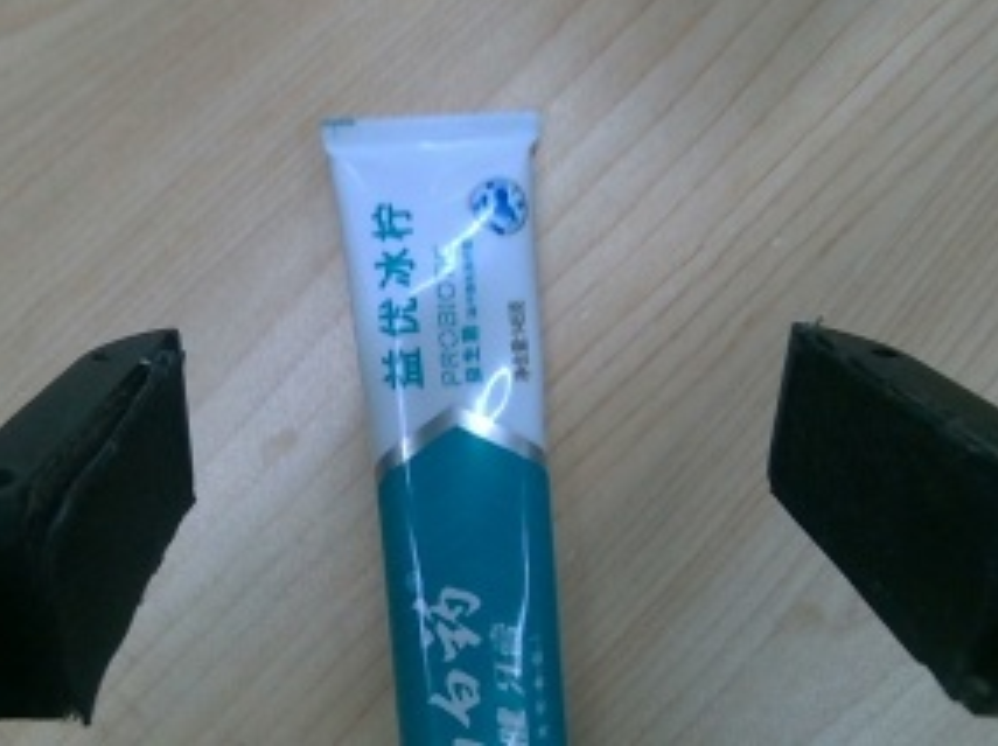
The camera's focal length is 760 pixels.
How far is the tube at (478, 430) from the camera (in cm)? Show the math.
Real size: about 3.4 cm
Edges: (372, 435), (543, 427)
Size in the image = sqrt((543 - 372)^2 + (435 - 427)^2) = 171 px
Depth = focal length * real size / size in the image = 760 * 3.4 / 171 = 15.1 cm
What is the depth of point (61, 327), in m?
0.177
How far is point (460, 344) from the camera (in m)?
0.152
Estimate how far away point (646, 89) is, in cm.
16.8
